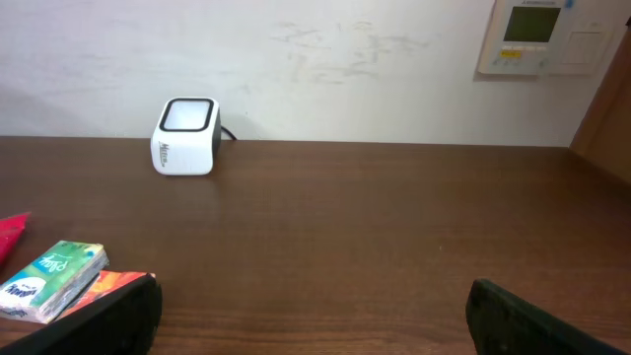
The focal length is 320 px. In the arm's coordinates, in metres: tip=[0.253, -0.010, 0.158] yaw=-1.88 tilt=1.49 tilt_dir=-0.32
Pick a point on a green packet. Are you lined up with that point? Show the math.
Green packet: pixel (42, 289)
Where the gripper would land if it went straight down: below the image
Error right in the image ≈ -0.220 m
Error up in the image ≈ 0.118 m
Image right, in the arm's axes = (cos(yaw), sin(yaw)) = (cos(-1.88), sin(-1.88)) = (-0.304, -0.953)
Image up, in the arm's axes = (-sin(yaw), cos(yaw)) = (0.953, -0.304)
Move = error right × image right + error up × image up = -0.220 × (-0.304, -0.953) + 0.118 × (0.953, -0.304) = (0.179, 0.174) m
Goal = tip + move = (0.253, -0.010) + (0.179, 0.174) = (0.432, 0.164) m
Length of the move = √(0.179² + 0.174²) = 0.250 m
Lined up (within 0.02 m)? 0.250 ≥ 0.02, so no
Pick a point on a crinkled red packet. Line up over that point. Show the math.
Crinkled red packet: pixel (18, 223)
Where the gripper would land if it went straight down: below the image
Error right in the image ≈ -0.314 m
Error up in the image ≈ 0.207 m
Image right, in the arm's axes = (cos(yaw), sin(yaw)) = (cos(-1.88), sin(-1.88)) = (-0.304, -0.953)
Image up, in the arm's axes = (-sin(yaw), cos(yaw)) = (0.953, -0.304)
Move = error right × image right + error up × image up = -0.314 × (-0.304, -0.953) + 0.207 × (0.953, -0.304) = (0.293, 0.236) m
Goal = tip + move = (0.253, -0.010) + (0.293, 0.236) = (0.546, 0.226) m
Length of the move = √(0.293² + 0.236²) = 0.376 m
Lined up before the move (within 0.02 m)? 0.376 ≥ 0.02, so no
